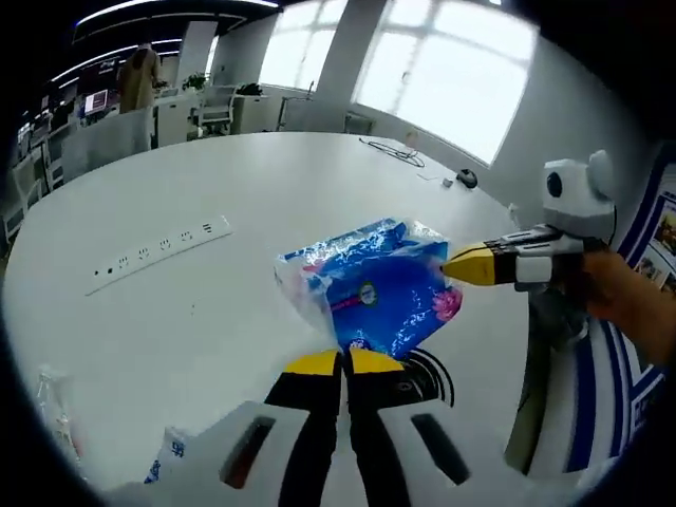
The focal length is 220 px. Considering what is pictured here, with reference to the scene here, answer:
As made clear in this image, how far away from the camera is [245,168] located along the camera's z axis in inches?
21.07

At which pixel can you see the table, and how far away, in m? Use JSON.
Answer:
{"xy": [264, 201], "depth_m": 0.441}

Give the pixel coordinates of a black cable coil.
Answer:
(433, 370)

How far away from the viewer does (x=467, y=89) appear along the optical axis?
145.3 centimetres

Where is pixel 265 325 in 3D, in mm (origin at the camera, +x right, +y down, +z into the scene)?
(-94, 89, 244)

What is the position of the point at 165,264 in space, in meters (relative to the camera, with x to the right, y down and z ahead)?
(-0.264, 0.020, 0.250)

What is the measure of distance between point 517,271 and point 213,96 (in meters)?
3.276

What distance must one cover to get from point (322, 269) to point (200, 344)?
0.183 m

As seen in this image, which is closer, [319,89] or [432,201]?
[432,201]

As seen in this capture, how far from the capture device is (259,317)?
0.820ft

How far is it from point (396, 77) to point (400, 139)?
762 mm

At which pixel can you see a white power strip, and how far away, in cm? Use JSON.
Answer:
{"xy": [158, 245], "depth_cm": 26.8}

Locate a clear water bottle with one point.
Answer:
(53, 408)

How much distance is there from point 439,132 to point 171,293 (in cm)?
232.8

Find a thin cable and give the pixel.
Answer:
[395, 154]

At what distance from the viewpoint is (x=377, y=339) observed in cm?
13.0

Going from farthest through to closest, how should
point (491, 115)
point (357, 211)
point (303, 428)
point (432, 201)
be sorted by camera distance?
1. point (491, 115)
2. point (432, 201)
3. point (357, 211)
4. point (303, 428)

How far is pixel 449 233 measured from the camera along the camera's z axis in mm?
580

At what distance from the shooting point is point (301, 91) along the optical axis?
8.540 feet

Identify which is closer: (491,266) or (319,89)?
(491,266)

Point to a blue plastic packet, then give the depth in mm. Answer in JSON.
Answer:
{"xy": [370, 292], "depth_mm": 143}

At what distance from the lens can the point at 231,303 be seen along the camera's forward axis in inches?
9.82

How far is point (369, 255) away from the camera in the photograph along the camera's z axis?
0.163 meters
